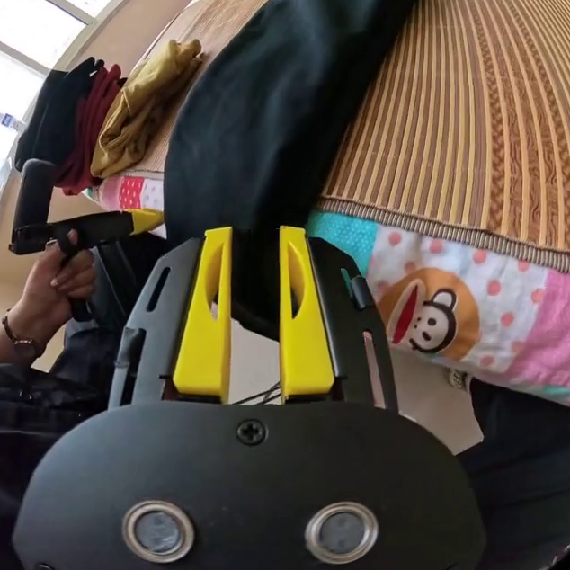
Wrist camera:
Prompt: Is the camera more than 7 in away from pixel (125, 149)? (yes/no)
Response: yes

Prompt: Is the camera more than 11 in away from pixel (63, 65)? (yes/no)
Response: yes

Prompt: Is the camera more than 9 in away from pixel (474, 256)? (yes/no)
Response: no

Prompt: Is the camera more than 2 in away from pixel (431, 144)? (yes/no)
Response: yes

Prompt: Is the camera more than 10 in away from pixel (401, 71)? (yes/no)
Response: no

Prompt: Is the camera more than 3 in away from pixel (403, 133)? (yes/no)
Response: yes

